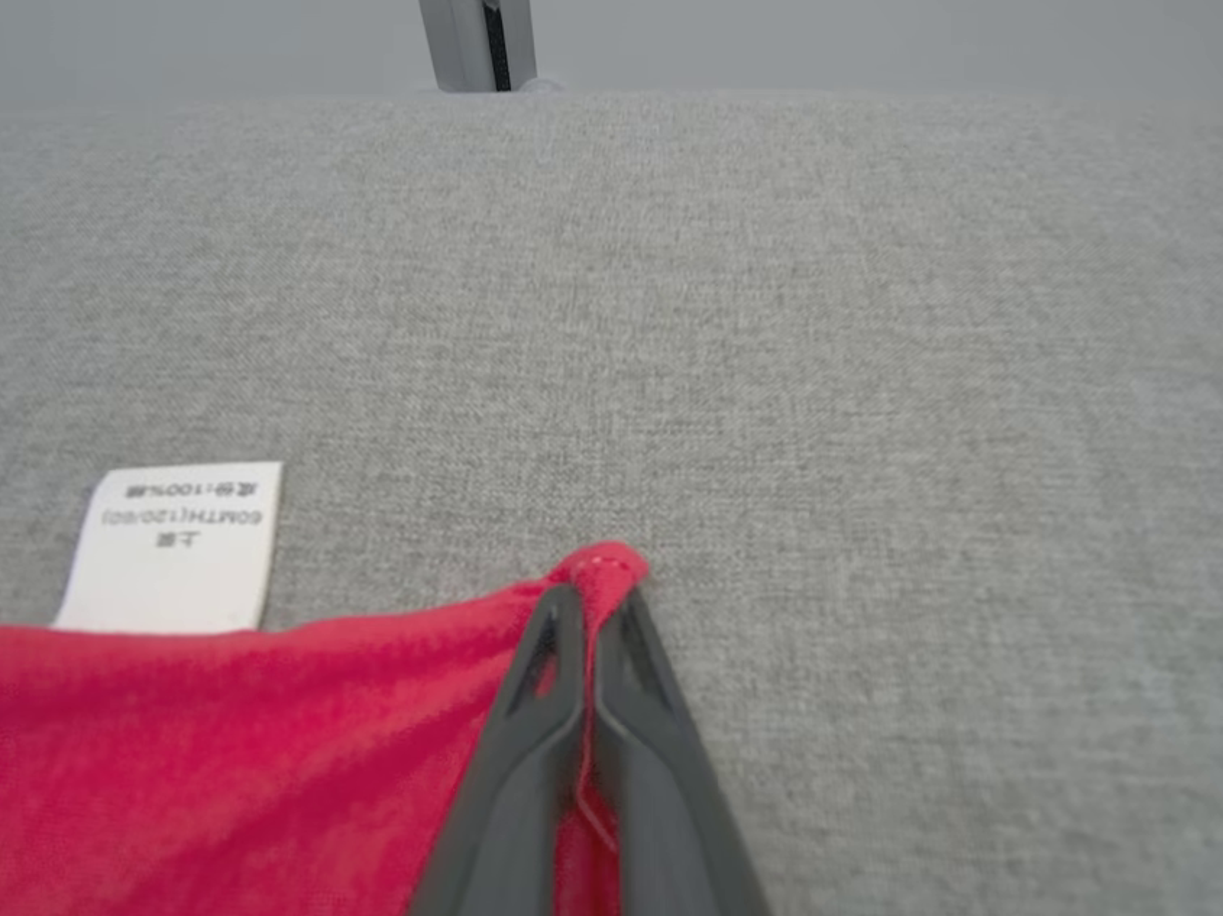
Prompt: I'm wondering whether the white care label is less wide than 1.2 cm. True or false?
Response: false

Prompt: What depth would a depth sensor at the camera report for the white care label? I need it in centimeters. Round it.
Response: ~10 cm

